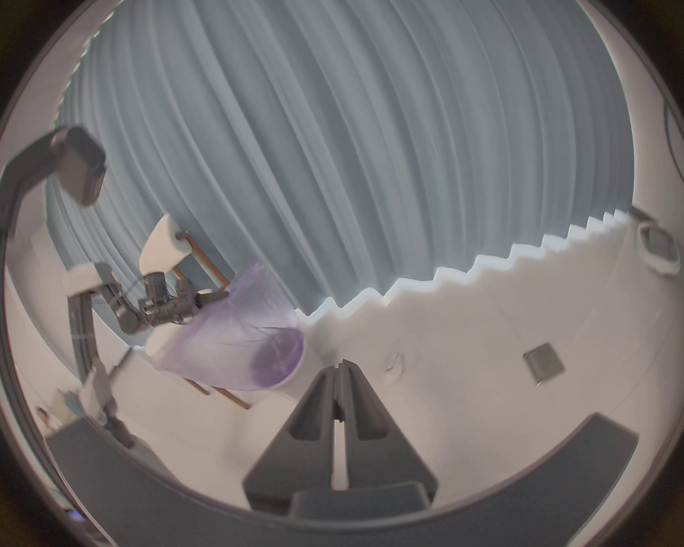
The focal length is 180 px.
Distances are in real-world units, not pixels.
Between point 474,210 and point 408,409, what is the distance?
736 millimetres

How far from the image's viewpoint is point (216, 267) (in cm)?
73.8

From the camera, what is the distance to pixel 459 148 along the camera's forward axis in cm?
47.6

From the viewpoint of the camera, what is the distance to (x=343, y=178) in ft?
1.93

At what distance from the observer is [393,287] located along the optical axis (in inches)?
33.07

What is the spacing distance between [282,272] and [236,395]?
600mm

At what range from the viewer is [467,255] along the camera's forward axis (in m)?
0.73

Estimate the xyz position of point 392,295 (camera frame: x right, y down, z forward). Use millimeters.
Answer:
(227, 91, 804)

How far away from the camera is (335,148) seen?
0.52m

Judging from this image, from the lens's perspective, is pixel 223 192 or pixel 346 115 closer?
pixel 346 115

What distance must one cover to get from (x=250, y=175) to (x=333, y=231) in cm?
42.1

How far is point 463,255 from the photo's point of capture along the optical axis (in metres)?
0.74

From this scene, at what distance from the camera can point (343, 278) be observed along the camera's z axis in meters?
0.86

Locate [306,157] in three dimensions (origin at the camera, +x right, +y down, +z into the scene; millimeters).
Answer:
(-124, -414, 582)

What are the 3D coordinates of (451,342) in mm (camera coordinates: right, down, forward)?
(363, 226, 534)

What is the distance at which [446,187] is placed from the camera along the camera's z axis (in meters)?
0.56

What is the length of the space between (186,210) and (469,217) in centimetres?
117.5

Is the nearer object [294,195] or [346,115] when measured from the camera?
[346,115]

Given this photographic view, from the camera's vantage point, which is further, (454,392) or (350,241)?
(350,241)

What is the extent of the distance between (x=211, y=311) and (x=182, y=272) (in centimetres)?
64.8

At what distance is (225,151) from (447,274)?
1080mm
